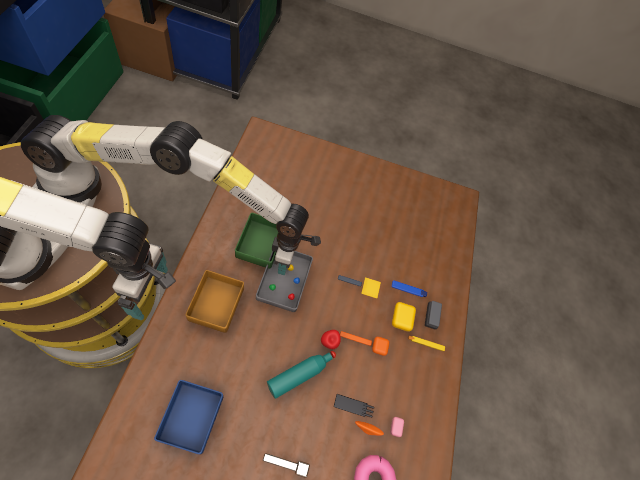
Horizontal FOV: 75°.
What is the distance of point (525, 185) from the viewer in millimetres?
2873

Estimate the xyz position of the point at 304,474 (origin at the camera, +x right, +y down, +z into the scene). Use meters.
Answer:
(-0.042, 0.641, 1.132)

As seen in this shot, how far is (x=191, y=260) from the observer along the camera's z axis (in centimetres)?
137.5

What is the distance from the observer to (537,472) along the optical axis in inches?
79.48

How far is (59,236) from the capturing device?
0.674 metres

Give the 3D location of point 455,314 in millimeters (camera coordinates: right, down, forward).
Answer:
(473, 260, 1446)

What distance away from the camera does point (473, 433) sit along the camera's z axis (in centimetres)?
205.2

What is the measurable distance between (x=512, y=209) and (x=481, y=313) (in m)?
0.818

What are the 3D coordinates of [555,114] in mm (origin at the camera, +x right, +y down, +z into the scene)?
(1862, -992, 3275)

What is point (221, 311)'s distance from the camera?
1310 mm

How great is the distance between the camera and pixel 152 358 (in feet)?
3.993

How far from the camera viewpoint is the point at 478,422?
2.081m

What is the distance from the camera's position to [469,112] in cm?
311.8

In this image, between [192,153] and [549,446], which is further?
[549,446]

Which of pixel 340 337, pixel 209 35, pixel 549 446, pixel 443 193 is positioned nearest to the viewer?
pixel 340 337

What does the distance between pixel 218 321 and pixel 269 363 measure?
0.676 ft

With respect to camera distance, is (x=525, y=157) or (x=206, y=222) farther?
(x=525, y=157)

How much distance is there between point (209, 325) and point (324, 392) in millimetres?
403

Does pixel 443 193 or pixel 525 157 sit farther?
pixel 525 157

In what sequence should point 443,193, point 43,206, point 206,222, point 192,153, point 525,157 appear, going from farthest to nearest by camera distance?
point 525,157 > point 443,193 > point 206,222 > point 192,153 > point 43,206

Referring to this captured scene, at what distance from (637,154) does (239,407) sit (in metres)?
3.565

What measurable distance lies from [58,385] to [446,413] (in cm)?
166.1

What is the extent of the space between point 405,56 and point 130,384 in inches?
121.04
